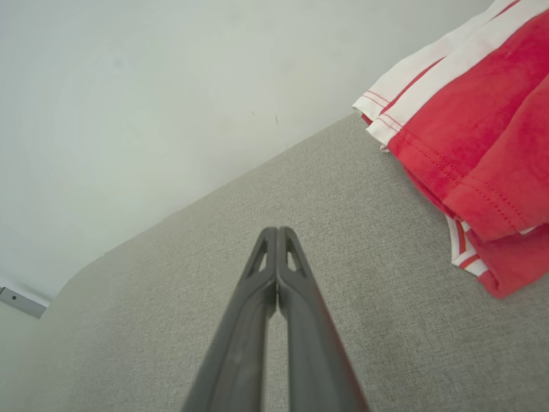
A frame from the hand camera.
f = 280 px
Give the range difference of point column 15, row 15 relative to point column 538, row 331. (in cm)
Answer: 32.1 cm
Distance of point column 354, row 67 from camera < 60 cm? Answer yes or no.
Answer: yes
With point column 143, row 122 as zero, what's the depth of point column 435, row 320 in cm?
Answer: -40.6 cm
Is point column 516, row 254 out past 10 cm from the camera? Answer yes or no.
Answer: yes
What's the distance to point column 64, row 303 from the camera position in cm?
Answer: 50.4 cm
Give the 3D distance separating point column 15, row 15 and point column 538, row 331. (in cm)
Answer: 73.6 cm
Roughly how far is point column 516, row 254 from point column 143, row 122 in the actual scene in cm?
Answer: 59.9 cm
